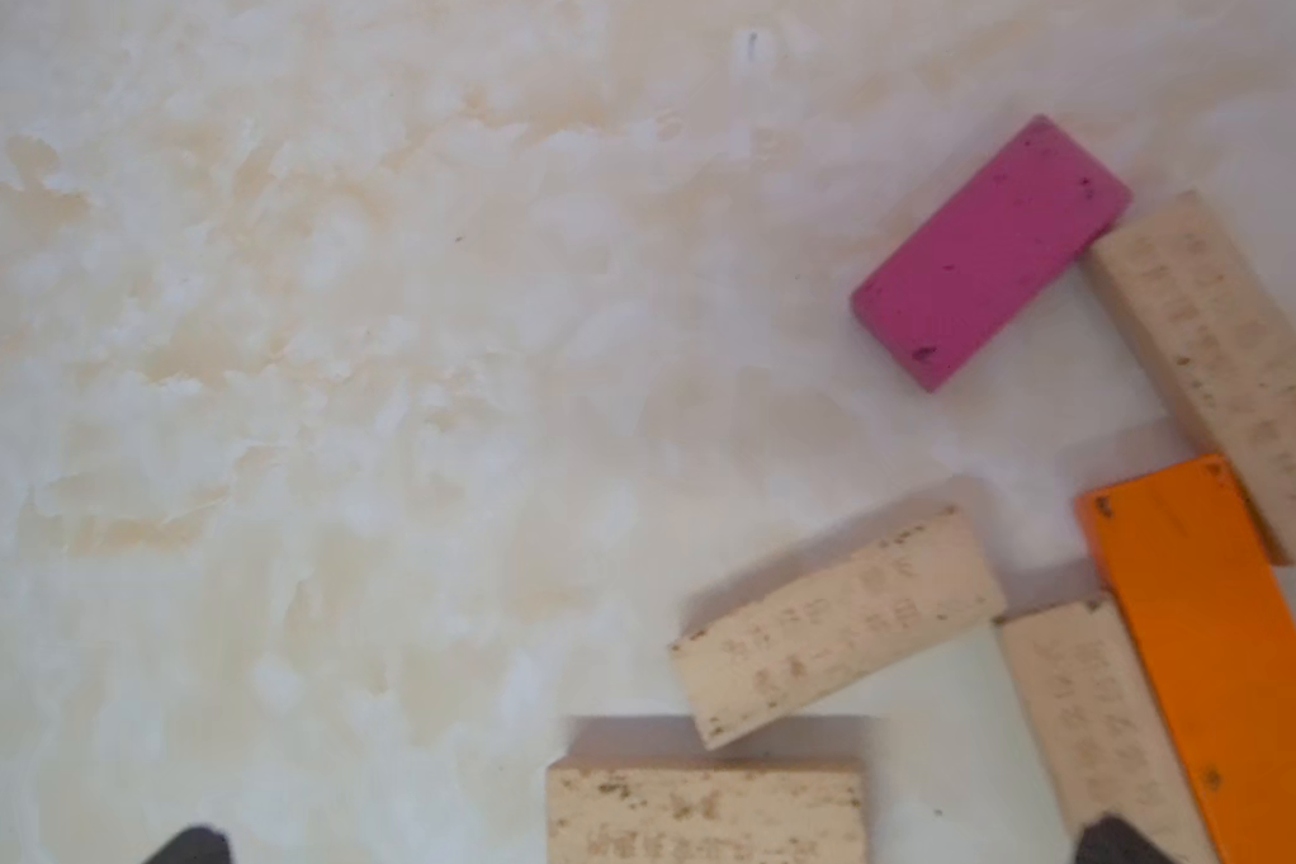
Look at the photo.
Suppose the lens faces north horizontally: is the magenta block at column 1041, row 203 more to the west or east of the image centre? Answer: east
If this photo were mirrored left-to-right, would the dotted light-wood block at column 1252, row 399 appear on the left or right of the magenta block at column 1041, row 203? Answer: left
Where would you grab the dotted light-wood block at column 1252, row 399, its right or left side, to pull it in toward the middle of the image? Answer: left
